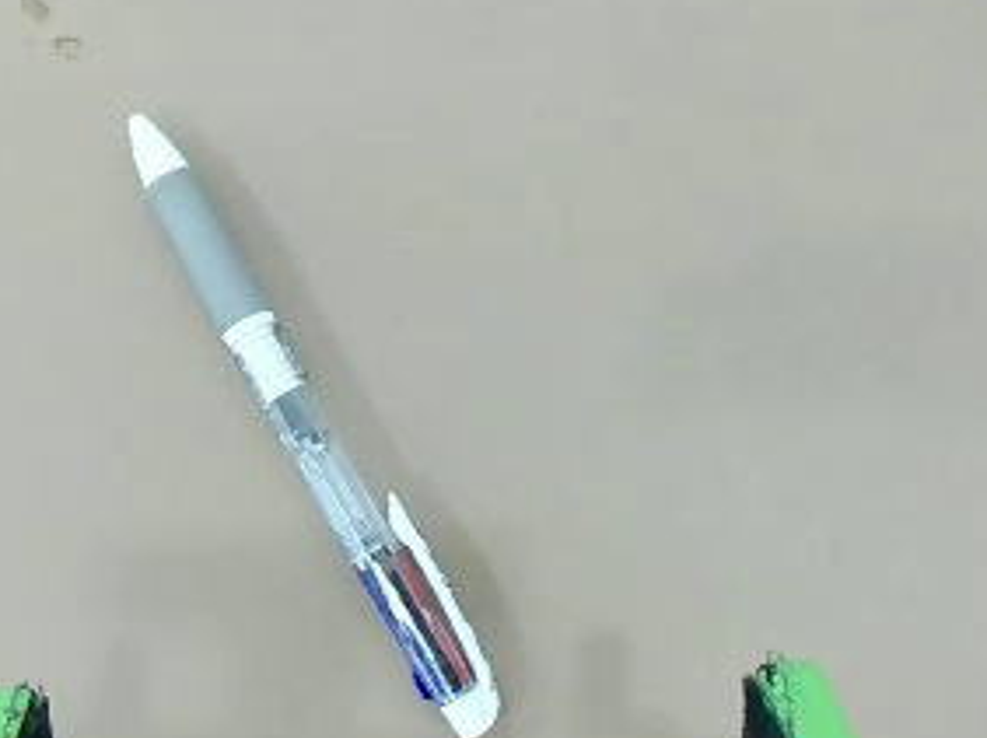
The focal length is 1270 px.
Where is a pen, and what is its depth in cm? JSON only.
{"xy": [383, 543], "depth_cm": 23.8}
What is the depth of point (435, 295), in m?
0.248
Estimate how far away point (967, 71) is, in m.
0.238
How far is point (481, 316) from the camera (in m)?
0.246
